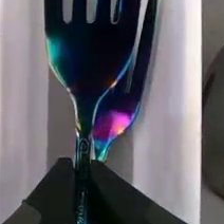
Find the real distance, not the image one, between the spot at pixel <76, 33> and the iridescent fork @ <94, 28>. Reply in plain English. About 0.5 centimetres.
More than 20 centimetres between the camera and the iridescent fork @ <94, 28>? no
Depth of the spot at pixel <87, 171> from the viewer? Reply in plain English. The camera is 9.5 centimetres from the spot at pixel <87, 171>.
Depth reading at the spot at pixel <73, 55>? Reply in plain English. Close to 10.2 centimetres.
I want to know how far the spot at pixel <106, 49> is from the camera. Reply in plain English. It's roughly 10.3 centimetres from the lens.
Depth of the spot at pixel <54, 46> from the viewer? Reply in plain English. I'd say 10.1 centimetres.
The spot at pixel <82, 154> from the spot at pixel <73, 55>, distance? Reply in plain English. About 3.0 centimetres.
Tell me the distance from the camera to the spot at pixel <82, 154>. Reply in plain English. 10.3 centimetres from the camera.
